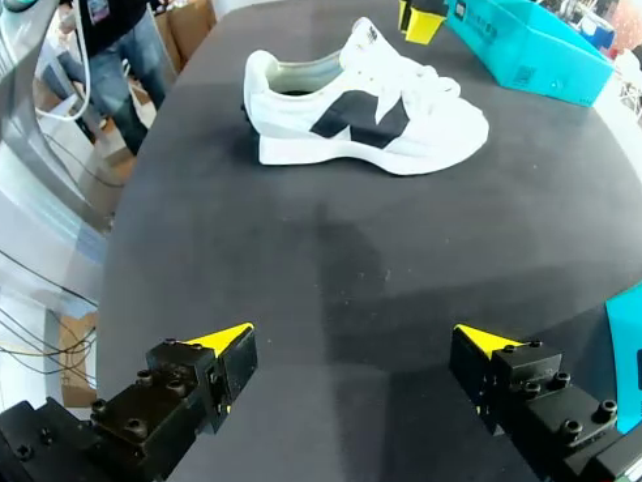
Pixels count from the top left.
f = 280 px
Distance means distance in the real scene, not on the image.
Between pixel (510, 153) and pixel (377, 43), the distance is 24.4 cm.
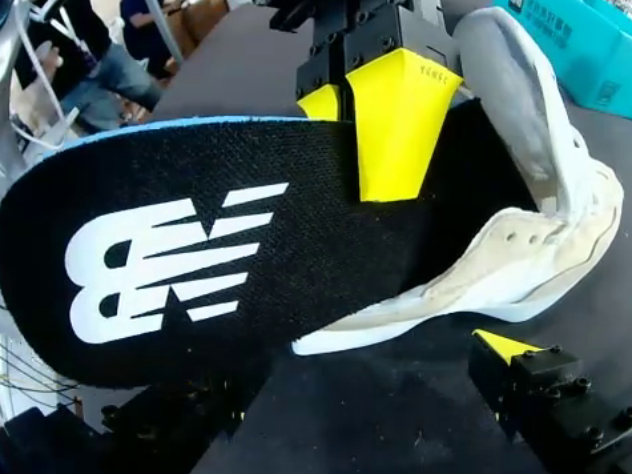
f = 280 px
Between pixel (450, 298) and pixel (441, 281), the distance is 1.3 cm.
